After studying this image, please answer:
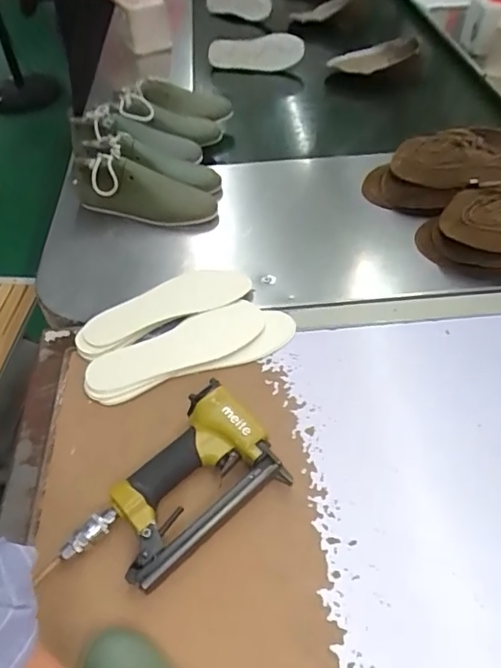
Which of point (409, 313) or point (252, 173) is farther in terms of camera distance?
point (252, 173)

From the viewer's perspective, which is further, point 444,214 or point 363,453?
point 444,214

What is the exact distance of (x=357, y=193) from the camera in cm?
85.6

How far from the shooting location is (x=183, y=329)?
0.646 meters

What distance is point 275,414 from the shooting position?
581 mm

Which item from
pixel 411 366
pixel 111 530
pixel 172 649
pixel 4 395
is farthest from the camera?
pixel 4 395

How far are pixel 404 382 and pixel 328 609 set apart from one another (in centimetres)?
27.2

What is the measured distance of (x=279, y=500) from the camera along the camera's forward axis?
20.39 inches

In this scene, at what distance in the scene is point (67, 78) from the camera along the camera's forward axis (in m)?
1.724

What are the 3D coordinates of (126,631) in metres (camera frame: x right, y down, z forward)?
(-0.110, 0.263, 0.437)

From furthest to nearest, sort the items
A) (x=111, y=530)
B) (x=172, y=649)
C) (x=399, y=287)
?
(x=399, y=287)
(x=111, y=530)
(x=172, y=649)

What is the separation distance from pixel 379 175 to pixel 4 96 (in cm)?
219.6

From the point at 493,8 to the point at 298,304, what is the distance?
0.764 m

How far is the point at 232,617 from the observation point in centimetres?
45.1

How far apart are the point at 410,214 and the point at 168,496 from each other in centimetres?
57.7

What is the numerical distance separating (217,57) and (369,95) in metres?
0.358

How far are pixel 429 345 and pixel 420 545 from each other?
25.4 centimetres

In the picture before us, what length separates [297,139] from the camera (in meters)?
1.051

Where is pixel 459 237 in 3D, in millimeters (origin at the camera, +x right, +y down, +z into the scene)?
(298, -137, 704)

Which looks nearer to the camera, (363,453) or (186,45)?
(363,453)

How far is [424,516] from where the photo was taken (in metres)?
0.510

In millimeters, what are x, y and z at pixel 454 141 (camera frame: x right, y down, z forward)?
(313, -296, 761)

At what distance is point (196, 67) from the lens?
4.073 ft
